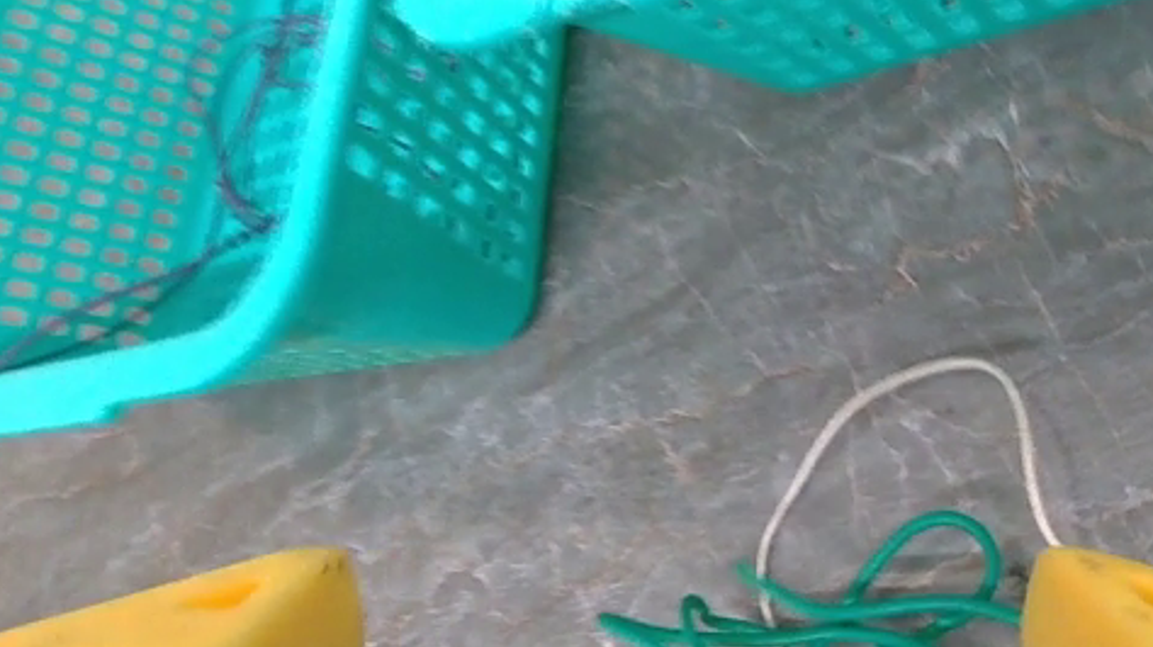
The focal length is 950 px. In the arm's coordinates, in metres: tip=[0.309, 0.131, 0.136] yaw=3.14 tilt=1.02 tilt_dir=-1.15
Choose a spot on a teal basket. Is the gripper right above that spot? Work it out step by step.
Teal basket: pixel (169, 30)
Going straight down, the gripper lands at: (1037, 634)
Error right in the image ≈ -0.318 m
Error up in the image ≈ 0.248 m
Image right, in the arm's axes = (cos(yaw), sin(yaw)) = (cos(3.14), sin(3.14)) = (-1.000, 0.002)
Image up, in the arm's axes = (-sin(yaw), cos(yaw)) = (-0.002, -1.000)
Move = error right × image right + error up × image up = -0.318 × (-1.000, 0.002) + 0.248 × (-0.002, -1.000) = (0.318, -0.249) m
Target = tip + move = (0.309, 0.131) + (0.318, -0.249) = (0.627, -0.118) m
Length of the move = √(0.318² + (-0.249)²) = 0.404 m
Lined up (within 0.02 m)? 0.404 ≥ 0.02, so no
